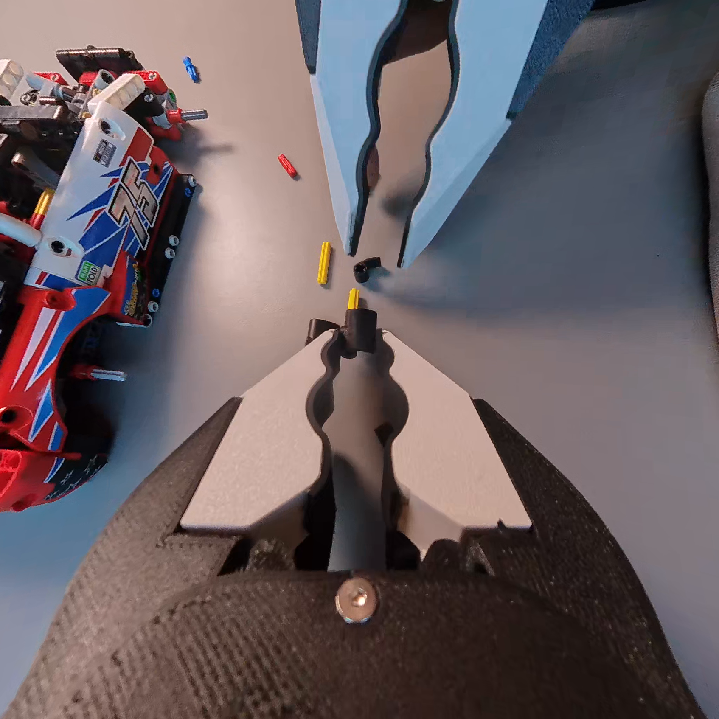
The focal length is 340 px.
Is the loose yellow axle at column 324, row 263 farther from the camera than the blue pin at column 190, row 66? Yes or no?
No
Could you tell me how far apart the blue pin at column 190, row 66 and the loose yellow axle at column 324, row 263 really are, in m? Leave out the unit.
0.177
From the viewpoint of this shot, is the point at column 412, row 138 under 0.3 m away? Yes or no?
Yes
